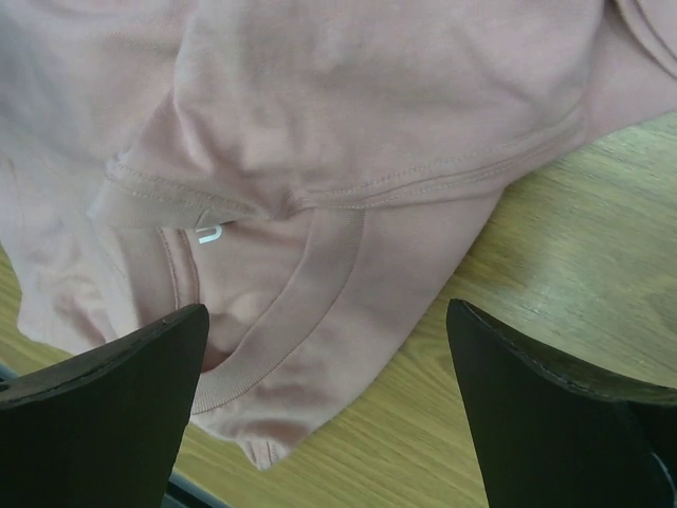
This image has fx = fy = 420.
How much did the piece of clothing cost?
Can't tell from the photo
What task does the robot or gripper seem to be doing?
Handling or folding a garment
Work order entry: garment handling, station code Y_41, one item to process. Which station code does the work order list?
The work order lists station code Y_41.
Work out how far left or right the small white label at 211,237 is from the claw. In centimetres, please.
5.0 cm left
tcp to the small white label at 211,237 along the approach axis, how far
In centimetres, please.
roughly 3.9 cm
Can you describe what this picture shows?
A crumpled pale pink garment with stitched seams lies on a wood-grain surface, with two dark gripper fingers reaching in from the bottom.
